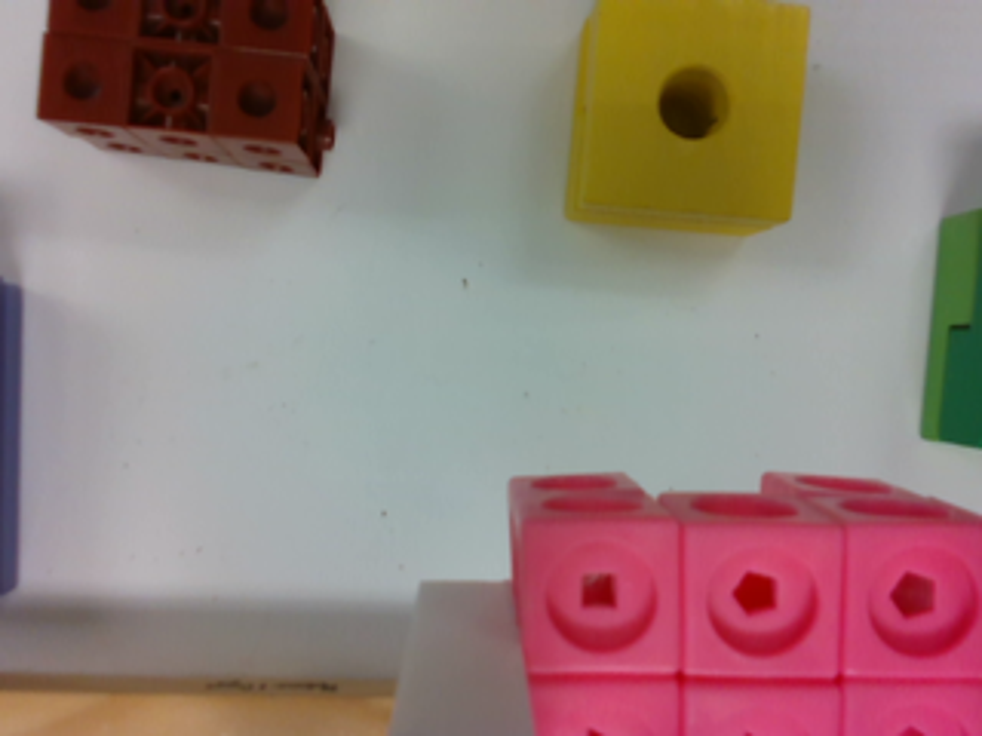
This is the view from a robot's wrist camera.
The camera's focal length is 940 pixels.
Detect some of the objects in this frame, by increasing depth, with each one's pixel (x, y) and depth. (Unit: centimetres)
- dark red cube block: [84, 81], 20.9 cm
- dark red cube block: [170, 105], 21.0 cm
- dark red cube block: [265, 108], 21.1 cm
- yellow cube block: [688, 111], 23.8 cm
- blue block: [10, 299], 23.9 cm

